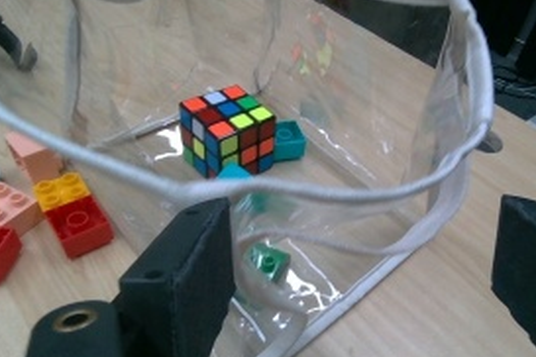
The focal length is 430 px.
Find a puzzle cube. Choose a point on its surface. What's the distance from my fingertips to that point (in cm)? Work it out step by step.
Where the fingertips would meet: pixel (361, 219), depth ≈ 11.2 cm
Puzzle cube: pixel (228, 124), depth ≈ 32.6 cm
Forward = object depth - fingertip depth = 32.6 - 11.2 = 21.4 cm
Right of the fingertips ≈ -8.4 cm
Down from the fingertips ≈ -6.0 cm
Straight-line distance = √(forward² + right² + down²) = √(21.4² + (-8.4)² + (-6.0)²) = 23.8 cm
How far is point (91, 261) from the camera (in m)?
0.290
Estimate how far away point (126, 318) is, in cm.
6.6
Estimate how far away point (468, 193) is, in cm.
40.7
